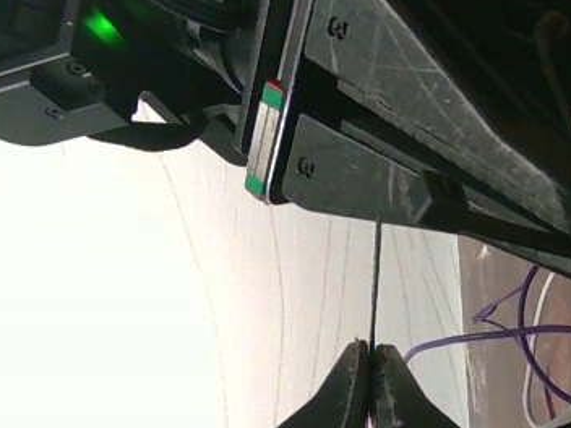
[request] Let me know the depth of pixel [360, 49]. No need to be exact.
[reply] 139 mm or so.
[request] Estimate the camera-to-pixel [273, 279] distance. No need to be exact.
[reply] 709 mm, roughly.
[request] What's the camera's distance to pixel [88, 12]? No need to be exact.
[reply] The camera is 226 mm from pixel [88, 12].
